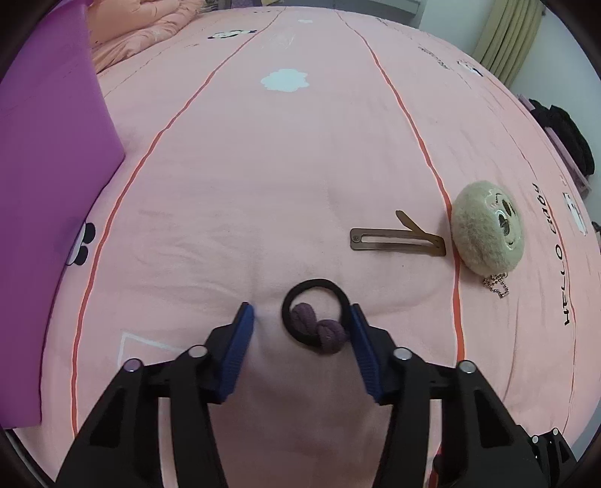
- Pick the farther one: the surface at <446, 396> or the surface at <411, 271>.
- the surface at <411, 271>
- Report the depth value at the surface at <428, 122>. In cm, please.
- 20.6 centimeters
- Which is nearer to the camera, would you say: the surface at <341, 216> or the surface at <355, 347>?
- the surface at <355, 347>
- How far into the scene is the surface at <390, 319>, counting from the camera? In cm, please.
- 11.6 centimeters
